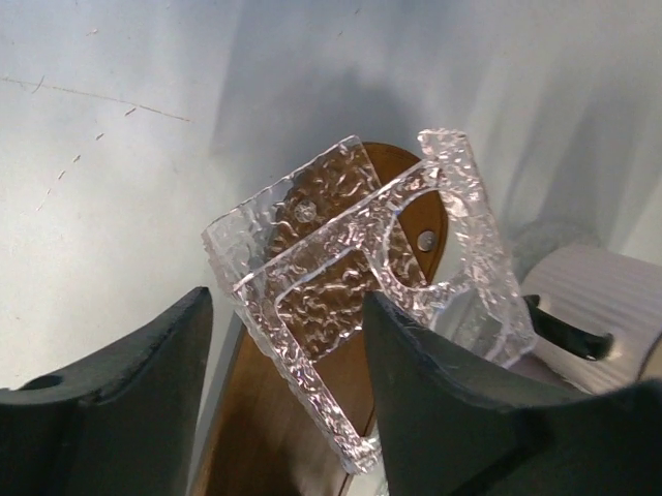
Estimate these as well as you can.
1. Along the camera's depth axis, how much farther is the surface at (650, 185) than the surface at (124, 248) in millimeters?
120
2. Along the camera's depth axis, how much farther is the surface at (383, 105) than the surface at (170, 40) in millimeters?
48
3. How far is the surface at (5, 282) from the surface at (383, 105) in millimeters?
223
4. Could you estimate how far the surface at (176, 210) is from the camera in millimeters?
232
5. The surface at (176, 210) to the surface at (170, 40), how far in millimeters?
84
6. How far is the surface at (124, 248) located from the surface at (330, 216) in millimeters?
111
